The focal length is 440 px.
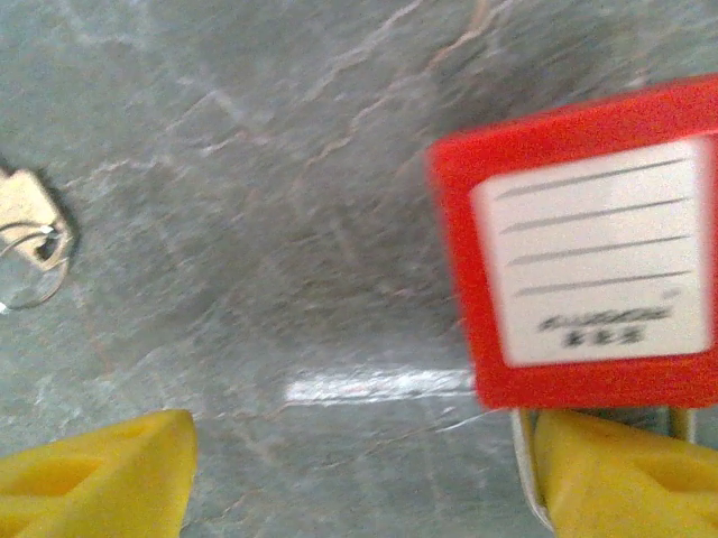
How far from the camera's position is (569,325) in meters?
0.063

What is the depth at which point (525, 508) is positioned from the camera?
10.3 centimetres

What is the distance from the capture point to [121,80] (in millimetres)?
94

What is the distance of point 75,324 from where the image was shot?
126 mm

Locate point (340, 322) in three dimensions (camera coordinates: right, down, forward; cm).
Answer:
(-0.5, 1.3, 10.0)

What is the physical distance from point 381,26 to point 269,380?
8.4 centimetres

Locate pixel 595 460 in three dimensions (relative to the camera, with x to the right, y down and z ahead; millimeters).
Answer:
(38, 32, 70)

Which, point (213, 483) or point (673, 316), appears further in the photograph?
point (213, 483)

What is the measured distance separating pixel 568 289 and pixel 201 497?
13.0cm

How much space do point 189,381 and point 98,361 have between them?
3.2cm

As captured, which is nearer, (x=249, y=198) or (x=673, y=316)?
(x=673, y=316)

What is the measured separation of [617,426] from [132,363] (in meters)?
0.121

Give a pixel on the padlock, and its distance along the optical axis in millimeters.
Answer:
(583, 248), 59 millimeters

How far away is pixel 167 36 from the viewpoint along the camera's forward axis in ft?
0.289

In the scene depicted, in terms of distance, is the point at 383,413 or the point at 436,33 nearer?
the point at 436,33

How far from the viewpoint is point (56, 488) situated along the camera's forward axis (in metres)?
0.072

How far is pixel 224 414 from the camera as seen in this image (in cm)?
12.1

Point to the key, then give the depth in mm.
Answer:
(28, 224), 116 mm

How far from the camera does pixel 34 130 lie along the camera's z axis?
4.17 inches
